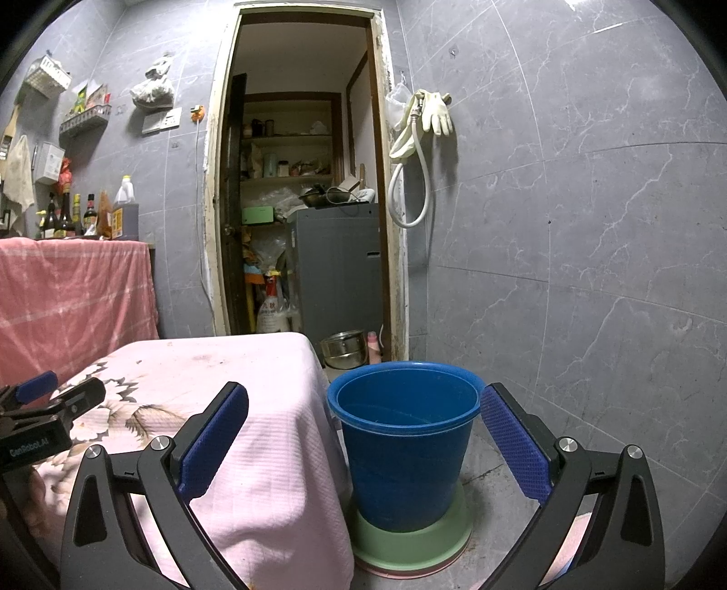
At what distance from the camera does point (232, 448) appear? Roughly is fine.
0.23 m

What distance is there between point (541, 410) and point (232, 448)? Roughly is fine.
0.71 m

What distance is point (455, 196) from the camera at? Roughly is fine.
0.87 m

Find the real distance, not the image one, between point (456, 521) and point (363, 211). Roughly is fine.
1.38 m

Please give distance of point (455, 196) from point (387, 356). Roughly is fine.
0.75 m

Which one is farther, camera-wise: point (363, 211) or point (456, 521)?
point (363, 211)

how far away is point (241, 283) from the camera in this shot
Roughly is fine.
1.70 m

